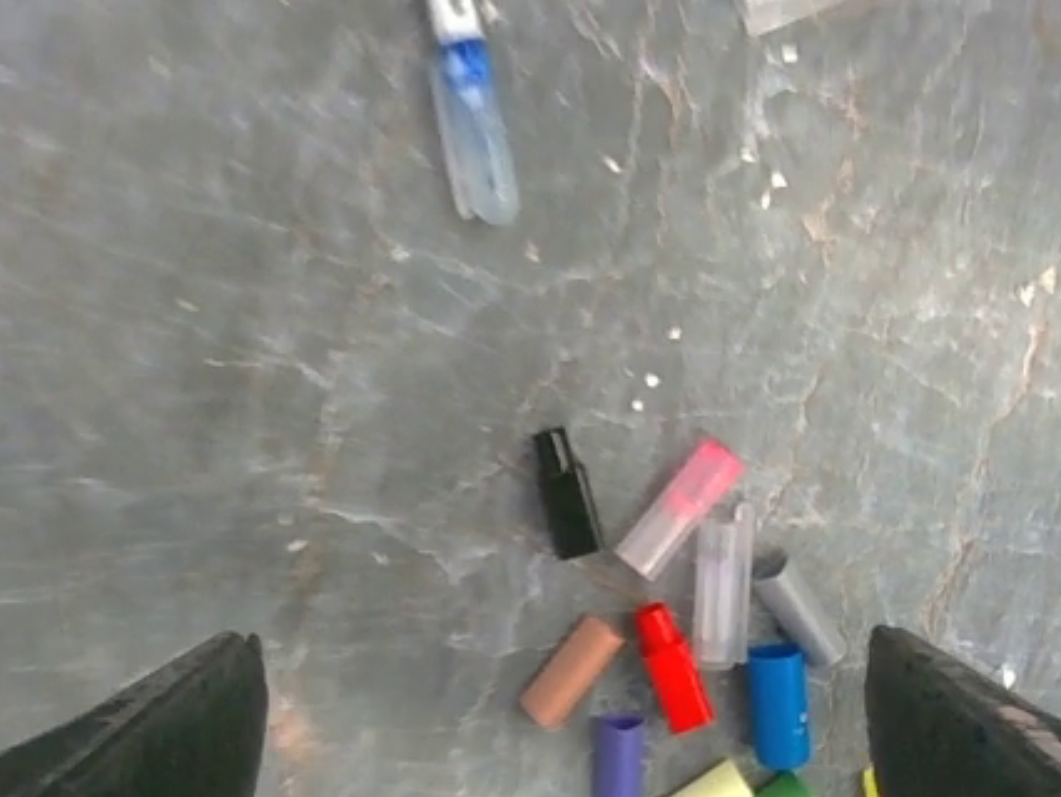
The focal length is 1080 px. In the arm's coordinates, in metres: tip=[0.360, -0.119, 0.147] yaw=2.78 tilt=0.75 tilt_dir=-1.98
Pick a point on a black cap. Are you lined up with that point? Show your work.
Black cap: pixel (561, 476)
Where the gripper would land if lowered straight down: (545, 521)
Error right in the picture ≈ 0.004 m
Error up in the picture ≈ 0.011 m
Picture right, in the arm's axes = (cos(yaw), sin(yaw)) = (cos(2.78), sin(2.78)) = (-0.935, 0.354)
Picture up, in the arm's axes = (-sin(yaw), cos(yaw)) = (-0.354, -0.935)
Move = error right × picture right + error up × picture up = 0.004 × (-0.935, 0.354) + 0.011 × (-0.354, -0.935) = (-0.008, -0.009) m
New position = tip + move = (0.360, -0.119) + (-0.008, -0.009) = (0.352, -0.128) m
Length of the move = √((-0.008)² + (-0.009)²) = 0.012 m
Lined up (within 0.02 m)? 0.012 < 0.02, so yes
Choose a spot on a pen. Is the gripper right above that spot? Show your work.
Pen: pixel (466, 95)
Where the gripper would land if lowered straight down: (545, 521)
Error right in the picture ≈ -0.018 m
Error up in the picture ≈ 0.107 m
Picture right, in the arm's axes = (cos(yaw), sin(yaw)) = (cos(2.78), sin(2.78)) = (-0.935, 0.354)
Picture up, in the arm's axes = (-sin(yaw), cos(yaw)) = (-0.354, -0.935)
Move = error right × picture right + error up × picture up = -0.018 × (-0.935, 0.354) + 0.107 × (-0.354, -0.935) = (-0.021, -0.106) m
New position = tip + move = (0.360, -0.119) + (-0.021, -0.106) = (0.339, -0.225) m
Length of the move = √((-0.021)² + (-0.106)²) = 0.108 m
Lined up (within 0.02 m)? 0.108 ≥ 0.02, so no
